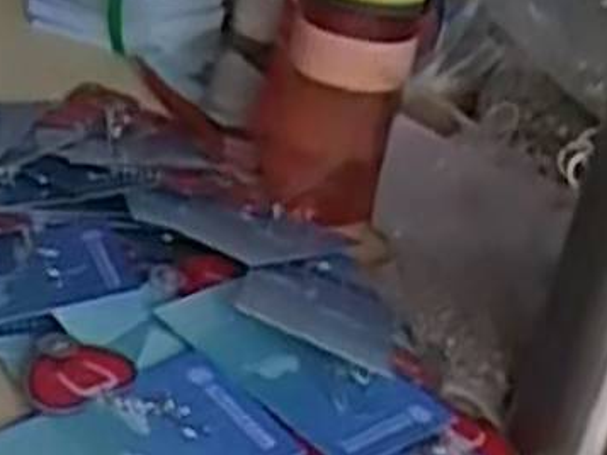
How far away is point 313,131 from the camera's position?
31.90 inches

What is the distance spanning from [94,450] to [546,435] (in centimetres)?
21.4

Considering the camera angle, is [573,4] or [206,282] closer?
[206,282]

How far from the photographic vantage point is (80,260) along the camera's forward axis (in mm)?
679

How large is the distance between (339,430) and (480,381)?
4.07 inches

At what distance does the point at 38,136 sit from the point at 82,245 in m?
0.13

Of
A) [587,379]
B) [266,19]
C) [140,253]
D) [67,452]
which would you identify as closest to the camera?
[67,452]

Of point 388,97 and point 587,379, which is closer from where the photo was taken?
point 587,379

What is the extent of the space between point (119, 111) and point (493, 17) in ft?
0.80

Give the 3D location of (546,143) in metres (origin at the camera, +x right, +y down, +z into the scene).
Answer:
(0.138, -0.048, 0.783)

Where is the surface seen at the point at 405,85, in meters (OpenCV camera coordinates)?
(0.061, -0.085, 0.816)

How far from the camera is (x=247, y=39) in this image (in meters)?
1.04

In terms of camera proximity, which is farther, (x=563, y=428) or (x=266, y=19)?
(x=266, y=19)

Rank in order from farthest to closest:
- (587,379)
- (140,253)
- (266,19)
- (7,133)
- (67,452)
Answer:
1. (266,19)
2. (7,133)
3. (140,253)
4. (587,379)
5. (67,452)

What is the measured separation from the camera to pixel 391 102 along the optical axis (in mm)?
770

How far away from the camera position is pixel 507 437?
0.65 meters

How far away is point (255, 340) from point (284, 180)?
21.4 cm

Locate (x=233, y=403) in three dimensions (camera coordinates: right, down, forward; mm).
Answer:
(-31, 79, 605)

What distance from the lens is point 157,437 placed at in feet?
1.91

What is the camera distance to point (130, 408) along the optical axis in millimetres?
595

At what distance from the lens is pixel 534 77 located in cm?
82.4

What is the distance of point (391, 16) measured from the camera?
2.517 feet

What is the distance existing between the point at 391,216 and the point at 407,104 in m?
0.10
